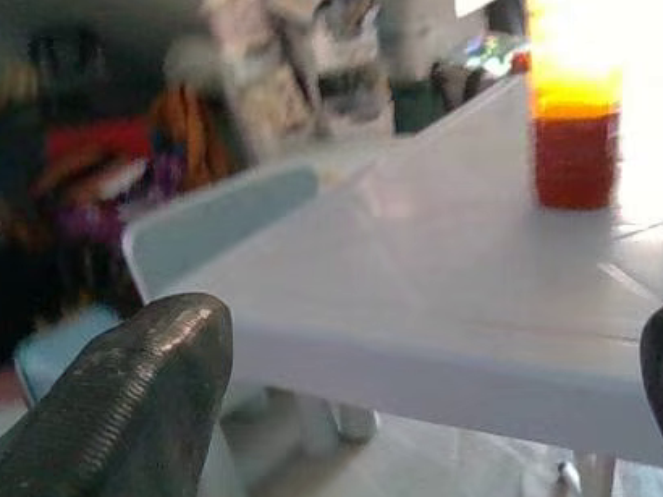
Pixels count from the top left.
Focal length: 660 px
### Which is at less depth: the spot at pixel x=46, y=442 or the spot at pixel x=390, y=298? Return JSON.
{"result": "spot at pixel x=46, y=442"}

### If I'm looking through this camera, how far away is the spot at pixel x=63, y=416? I need it in centimetres. Return JSON.
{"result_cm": 7}

### Give me the range from the camera to the spot at pixel x=209, y=382. I need it in centimetres. Return JSON.
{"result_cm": 9}

### What's the range from the camera to the spot at pixel x=236, y=204? I need it in centimetres. Return JSON.
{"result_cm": 106}

### How far into the scene is the spot at pixel x=516, y=491, counting from the camera? I need it in centimetres. Return JSON.
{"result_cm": 115}

